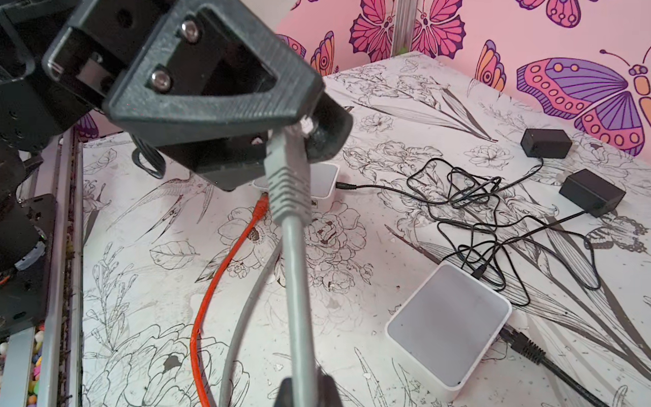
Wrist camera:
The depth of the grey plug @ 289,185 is 10 cm.
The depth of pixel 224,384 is 28 cm.
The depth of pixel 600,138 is 55 cm.
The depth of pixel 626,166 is 49 cm.
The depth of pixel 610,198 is 41 cm.
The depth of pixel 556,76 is 58 cm.
